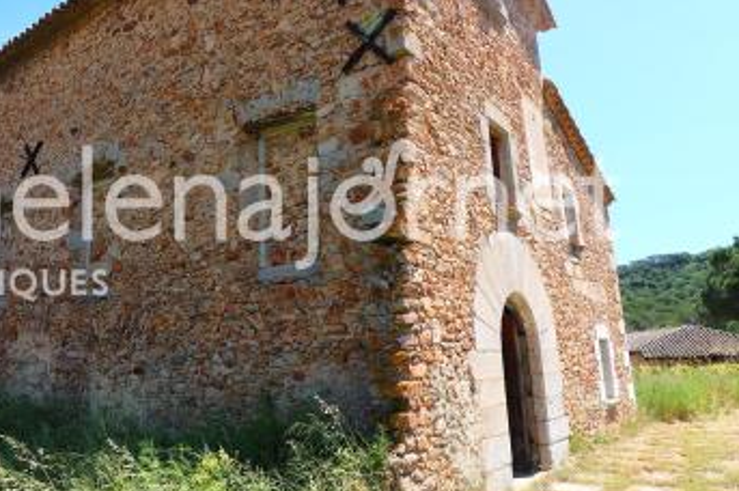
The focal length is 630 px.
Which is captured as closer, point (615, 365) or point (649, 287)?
point (615, 365)

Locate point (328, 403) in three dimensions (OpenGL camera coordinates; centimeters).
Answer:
(-35, -128, -523)

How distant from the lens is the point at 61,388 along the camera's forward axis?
24.6 feet

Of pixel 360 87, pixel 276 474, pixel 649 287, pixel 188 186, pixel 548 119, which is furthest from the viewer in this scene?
pixel 649 287

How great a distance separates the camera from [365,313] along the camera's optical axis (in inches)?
205

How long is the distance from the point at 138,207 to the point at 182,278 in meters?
1.20

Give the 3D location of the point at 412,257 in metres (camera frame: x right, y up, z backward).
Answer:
(0.32, -0.09, -5.13)

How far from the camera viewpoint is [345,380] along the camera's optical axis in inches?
206

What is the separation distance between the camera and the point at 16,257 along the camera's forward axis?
342 inches

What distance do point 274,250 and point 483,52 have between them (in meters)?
3.39

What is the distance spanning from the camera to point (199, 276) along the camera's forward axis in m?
6.32

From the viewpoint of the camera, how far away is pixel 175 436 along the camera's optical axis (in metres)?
5.96

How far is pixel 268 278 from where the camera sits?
5829 mm

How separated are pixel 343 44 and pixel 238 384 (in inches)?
129

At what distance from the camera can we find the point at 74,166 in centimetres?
794

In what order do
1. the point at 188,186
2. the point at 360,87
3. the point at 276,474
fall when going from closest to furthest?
1. the point at 276,474
2. the point at 360,87
3. the point at 188,186

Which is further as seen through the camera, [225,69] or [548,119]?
[548,119]

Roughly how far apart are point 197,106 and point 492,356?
13.0ft

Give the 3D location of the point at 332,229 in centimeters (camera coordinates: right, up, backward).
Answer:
(-33, 15, -553)

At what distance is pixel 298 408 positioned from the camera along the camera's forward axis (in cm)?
539

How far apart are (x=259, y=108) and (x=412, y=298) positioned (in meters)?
2.47

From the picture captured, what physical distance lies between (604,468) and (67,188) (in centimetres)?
725

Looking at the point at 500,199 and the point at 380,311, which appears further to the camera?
the point at 500,199
